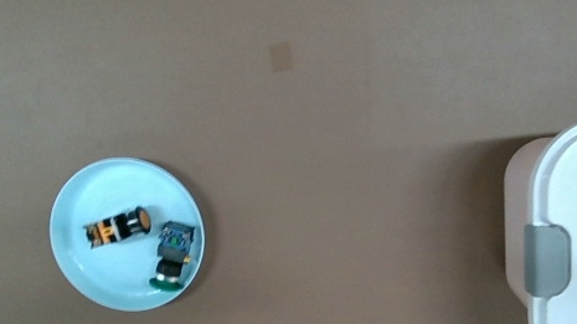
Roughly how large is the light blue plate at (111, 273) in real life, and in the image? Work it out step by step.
Physical span ≈ 18.5 cm
Edges: (50, 234), (204, 234)
Span in the image = 204 − 50 = 154 px
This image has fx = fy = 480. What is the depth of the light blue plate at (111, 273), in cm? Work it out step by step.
Distance from the camera = focal length × physical span / span in the image = 480 × 18.5 / 154 = 57.7 cm
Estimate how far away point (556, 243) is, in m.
0.414
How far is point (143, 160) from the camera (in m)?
0.561
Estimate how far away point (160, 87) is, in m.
0.550
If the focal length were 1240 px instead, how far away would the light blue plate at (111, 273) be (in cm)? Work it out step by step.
Distance from the camera = focal length × physical span / span in the image = 1240 × 18.5 / 154 = 149.0 cm
